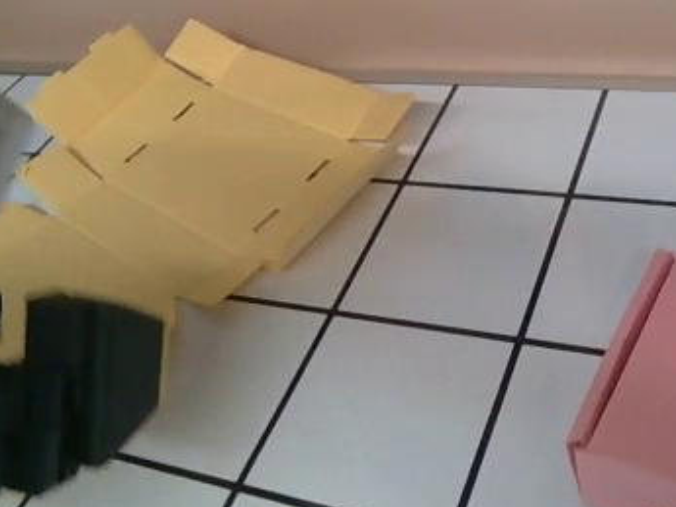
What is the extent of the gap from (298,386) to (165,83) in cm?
30.5

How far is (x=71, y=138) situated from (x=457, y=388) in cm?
35.7

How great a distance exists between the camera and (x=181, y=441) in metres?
0.371

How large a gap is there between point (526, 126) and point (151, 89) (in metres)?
0.280

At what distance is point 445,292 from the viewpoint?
15.19 inches

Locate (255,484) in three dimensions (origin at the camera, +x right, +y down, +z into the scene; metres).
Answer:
(-0.035, 0.100, 0.341)

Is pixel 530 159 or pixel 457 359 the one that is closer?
pixel 457 359

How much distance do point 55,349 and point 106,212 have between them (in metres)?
0.263

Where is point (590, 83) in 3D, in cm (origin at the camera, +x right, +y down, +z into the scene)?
(16.0, -10.8, 47.5)

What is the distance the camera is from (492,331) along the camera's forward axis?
1.177ft

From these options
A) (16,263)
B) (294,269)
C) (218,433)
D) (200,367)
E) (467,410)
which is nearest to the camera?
(467,410)

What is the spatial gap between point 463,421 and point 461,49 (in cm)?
29.9

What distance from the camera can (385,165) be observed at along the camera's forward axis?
1.539 ft

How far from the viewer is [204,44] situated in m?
0.584

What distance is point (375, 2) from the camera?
542 millimetres

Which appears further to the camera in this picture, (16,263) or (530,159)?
(16,263)

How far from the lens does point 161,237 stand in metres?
0.484

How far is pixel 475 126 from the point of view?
474mm

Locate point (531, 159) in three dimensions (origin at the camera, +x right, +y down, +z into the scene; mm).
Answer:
(112, -54, 436)

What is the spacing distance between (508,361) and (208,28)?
1.191ft

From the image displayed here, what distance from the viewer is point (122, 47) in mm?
582

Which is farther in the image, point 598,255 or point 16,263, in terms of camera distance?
point 16,263

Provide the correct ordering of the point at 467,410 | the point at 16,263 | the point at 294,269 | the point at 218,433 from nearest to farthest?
the point at 467,410, the point at 218,433, the point at 294,269, the point at 16,263
